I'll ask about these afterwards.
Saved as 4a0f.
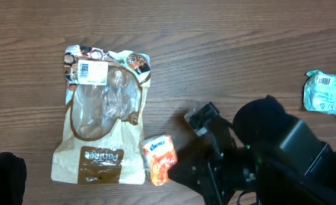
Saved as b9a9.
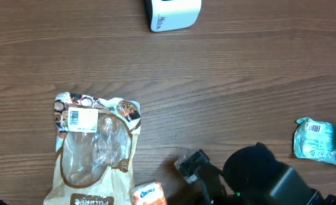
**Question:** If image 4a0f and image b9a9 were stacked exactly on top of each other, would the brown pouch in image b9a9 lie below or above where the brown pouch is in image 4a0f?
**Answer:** Below.

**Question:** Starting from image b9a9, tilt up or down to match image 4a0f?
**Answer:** Down.

